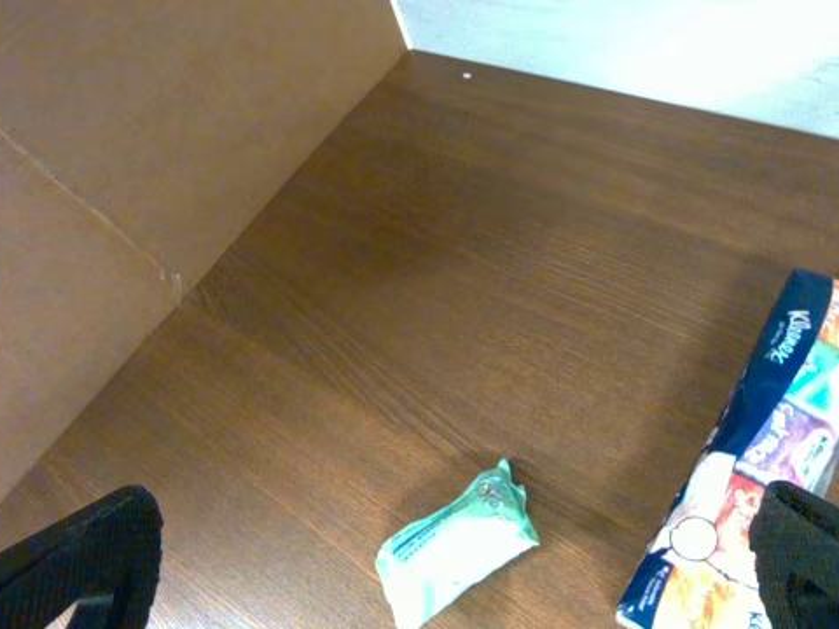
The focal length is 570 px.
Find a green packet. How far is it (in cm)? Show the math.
Pixel: (451, 547)
Edges: (386, 594), (525, 497)
Span in pixels = √((525 - 386)² + (594 - 497)²) = 169 px
Physical span ≈ 11.3 cm
Distance = focal length · physical span / span in pixels = 570 · 11.3 / 169 = 38.1 cm
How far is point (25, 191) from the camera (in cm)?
44.6
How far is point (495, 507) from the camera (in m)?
0.377
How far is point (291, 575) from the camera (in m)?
0.430
